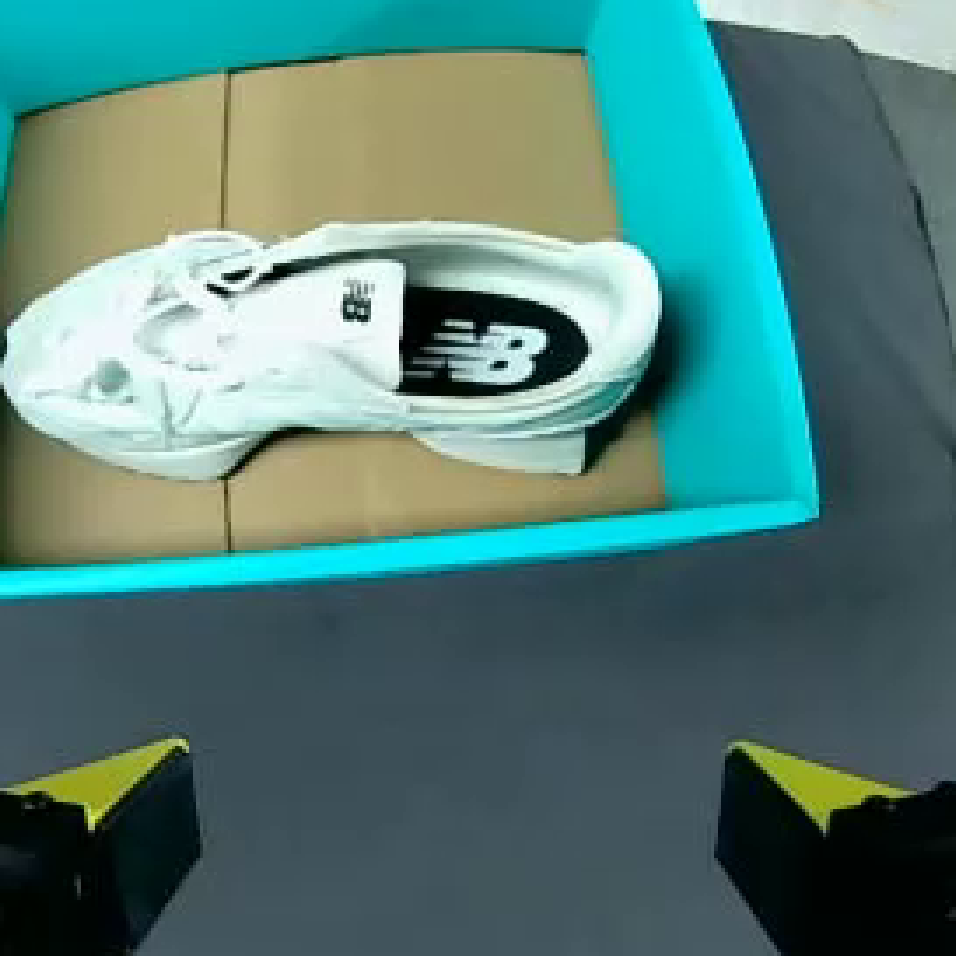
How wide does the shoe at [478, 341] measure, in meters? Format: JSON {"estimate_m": 0.076}
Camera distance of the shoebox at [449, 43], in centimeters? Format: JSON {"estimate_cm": 36.7}
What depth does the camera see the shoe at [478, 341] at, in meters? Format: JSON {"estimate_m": 0.304}
